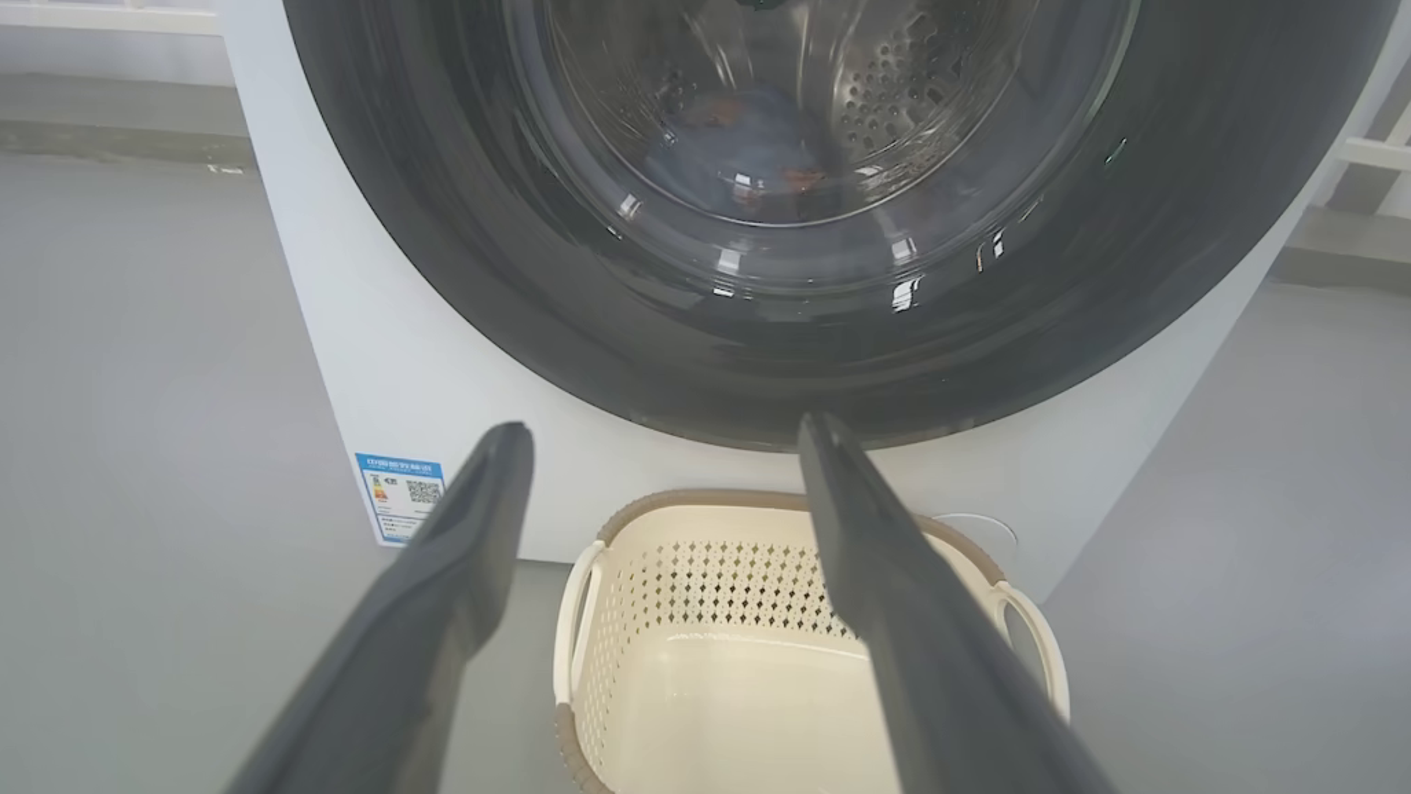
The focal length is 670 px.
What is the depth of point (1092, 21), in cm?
30.6
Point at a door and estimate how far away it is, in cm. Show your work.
Pixel: (1250, 179)
Edges: (336, 143), (1329, 143)
Size in the image = 1329 - 336 = 993 px
True size ~ 47.4 cm
Distance = focal length * true size / size in the image = 670 * 47.4 / 993 = 32.0 cm
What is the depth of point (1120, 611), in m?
0.627
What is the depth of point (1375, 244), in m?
1.253
